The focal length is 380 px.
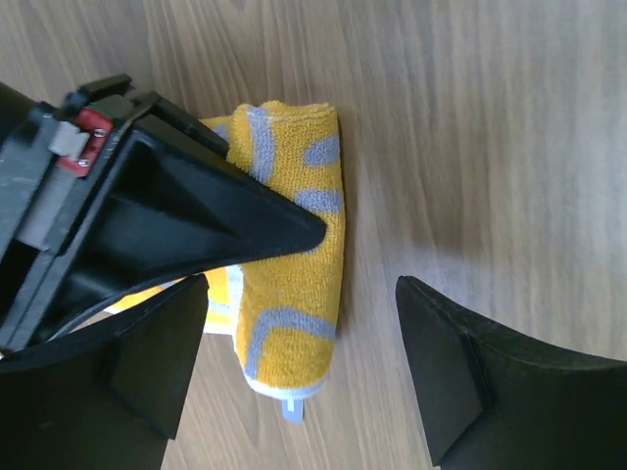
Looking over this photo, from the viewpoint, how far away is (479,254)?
0.159 metres

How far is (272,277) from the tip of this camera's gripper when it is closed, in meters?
0.017

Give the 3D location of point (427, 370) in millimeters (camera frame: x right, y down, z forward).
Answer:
(33, 39, 114)

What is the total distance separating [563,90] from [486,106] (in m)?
0.024

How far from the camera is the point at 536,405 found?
0.058m

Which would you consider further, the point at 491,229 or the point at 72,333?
the point at 491,229

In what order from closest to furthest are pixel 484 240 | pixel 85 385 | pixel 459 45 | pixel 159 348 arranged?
pixel 85 385 < pixel 159 348 < pixel 459 45 < pixel 484 240

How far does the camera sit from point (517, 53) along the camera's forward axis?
0.130 meters

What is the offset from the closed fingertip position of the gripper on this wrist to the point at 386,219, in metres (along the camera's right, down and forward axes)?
(0.037, -0.025, 0.020)

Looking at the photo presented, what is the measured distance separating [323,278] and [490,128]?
0.286ft

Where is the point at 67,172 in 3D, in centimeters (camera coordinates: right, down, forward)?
(-7.4, -2.0, 11.2)

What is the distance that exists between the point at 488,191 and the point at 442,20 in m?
0.065

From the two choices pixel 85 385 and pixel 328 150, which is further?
pixel 328 150

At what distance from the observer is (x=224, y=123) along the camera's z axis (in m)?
0.170

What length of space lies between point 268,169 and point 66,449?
0.105 meters

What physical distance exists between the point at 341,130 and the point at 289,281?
0.068 m

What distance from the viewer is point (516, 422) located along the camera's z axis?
2.51 inches

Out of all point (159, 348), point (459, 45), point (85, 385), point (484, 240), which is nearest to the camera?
point (85, 385)

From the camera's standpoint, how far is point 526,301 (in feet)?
0.518

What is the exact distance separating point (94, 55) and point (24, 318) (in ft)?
0.477

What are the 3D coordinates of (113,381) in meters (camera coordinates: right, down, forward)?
(-0.044, 0.031, 0.083)

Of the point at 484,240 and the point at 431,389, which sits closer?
the point at 431,389

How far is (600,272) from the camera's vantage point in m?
0.143

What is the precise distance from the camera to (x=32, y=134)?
104 millimetres

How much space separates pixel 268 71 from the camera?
0.167 metres

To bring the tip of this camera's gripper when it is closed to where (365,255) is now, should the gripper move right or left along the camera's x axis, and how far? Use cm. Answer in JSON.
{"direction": "right", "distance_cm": 2.9}

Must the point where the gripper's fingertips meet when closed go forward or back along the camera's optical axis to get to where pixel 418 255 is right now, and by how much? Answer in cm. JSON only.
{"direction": "forward", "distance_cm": 2.0}
